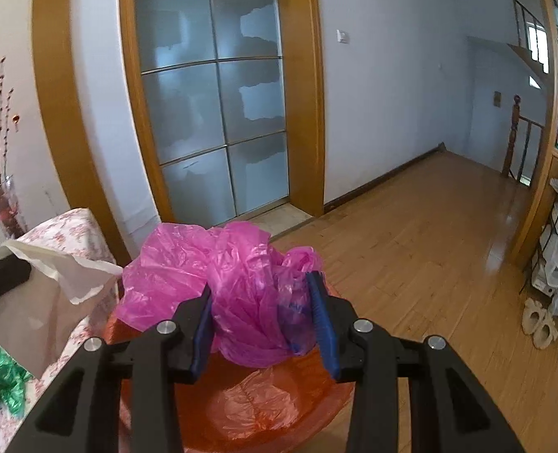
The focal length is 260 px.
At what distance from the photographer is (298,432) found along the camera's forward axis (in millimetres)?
153

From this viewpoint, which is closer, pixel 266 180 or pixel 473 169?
pixel 266 180

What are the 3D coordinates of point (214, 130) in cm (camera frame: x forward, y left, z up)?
(134.0, 36.4, 54.5)

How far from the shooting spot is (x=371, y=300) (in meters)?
1.153

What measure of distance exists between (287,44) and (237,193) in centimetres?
102.1

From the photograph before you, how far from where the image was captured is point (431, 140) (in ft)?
8.753

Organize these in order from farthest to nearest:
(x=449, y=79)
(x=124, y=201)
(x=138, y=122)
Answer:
(x=449, y=79), (x=124, y=201), (x=138, y=122)

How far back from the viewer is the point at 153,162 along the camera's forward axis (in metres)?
0.908

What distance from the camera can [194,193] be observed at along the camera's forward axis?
1.438m

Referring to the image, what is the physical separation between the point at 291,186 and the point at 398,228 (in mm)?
826

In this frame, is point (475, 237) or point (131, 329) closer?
point (131, 329)

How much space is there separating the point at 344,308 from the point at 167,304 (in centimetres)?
8.1

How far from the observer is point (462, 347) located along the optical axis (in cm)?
84.0

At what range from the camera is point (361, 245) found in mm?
1508

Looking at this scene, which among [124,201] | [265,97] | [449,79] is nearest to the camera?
[124,201]

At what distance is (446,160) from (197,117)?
3144mm

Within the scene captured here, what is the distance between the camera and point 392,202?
1.918 metres

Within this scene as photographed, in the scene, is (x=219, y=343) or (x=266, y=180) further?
(x=266, y=180)

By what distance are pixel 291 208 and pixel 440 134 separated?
2.601 m

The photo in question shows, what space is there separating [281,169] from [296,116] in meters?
0.411

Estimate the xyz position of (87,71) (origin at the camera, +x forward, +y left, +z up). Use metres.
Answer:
(0.588, 0.685, 0.557)

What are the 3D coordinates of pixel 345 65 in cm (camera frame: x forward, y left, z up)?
(134.6, -44.2, 102.0)

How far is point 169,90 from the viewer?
42.31 inches
